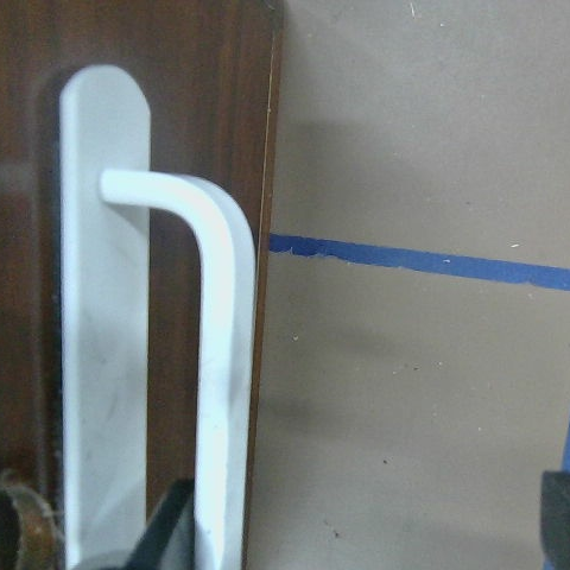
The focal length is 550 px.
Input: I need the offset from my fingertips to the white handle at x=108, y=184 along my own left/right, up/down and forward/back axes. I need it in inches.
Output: left by 2.6 / up by 3.4 / back by 0.7
